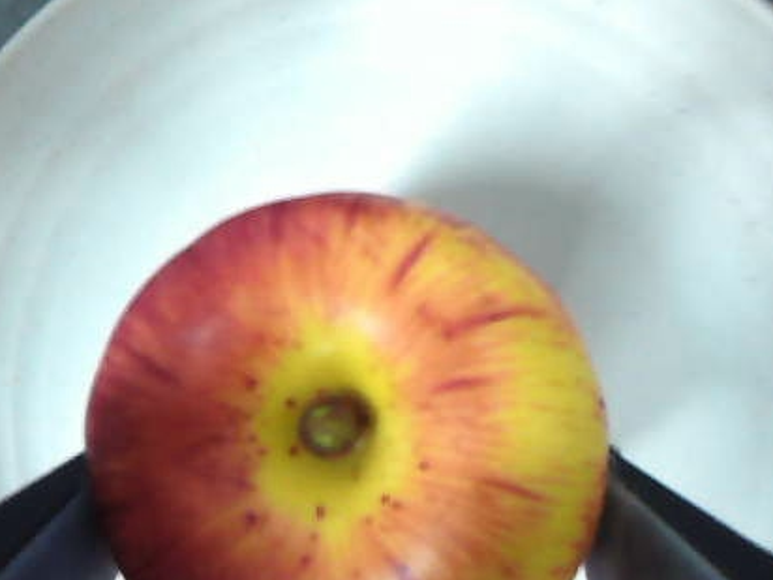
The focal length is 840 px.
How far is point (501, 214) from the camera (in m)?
0.171
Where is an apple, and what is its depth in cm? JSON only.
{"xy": [348, 451], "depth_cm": 10.0}
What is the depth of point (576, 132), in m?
0.164
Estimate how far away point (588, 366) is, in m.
0.106
